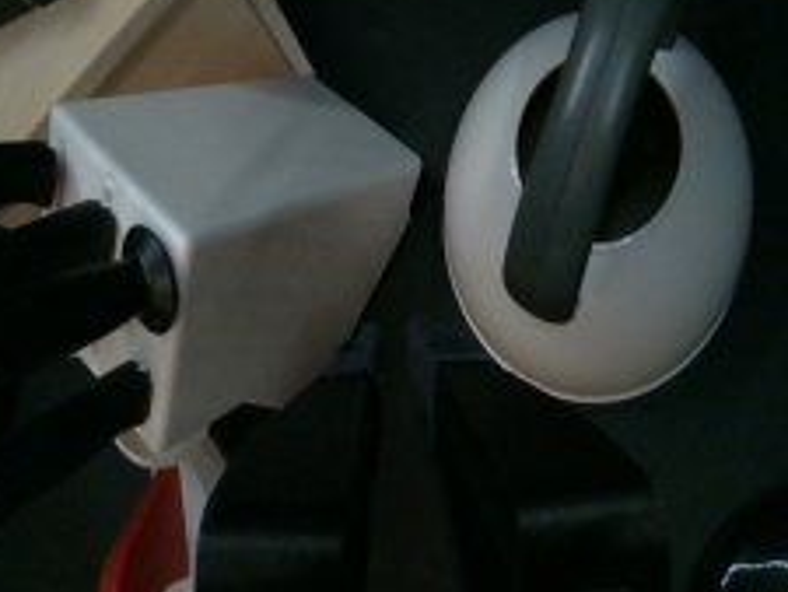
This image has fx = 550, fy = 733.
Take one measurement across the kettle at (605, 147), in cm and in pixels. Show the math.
Actual size ≈ 10.2 cm
Edge pixels: (457, 147), (744, 147)
Size in the image = 744 − 457 = 287 px
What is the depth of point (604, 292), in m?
0.19
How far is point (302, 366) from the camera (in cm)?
24.3
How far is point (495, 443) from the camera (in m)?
0.09
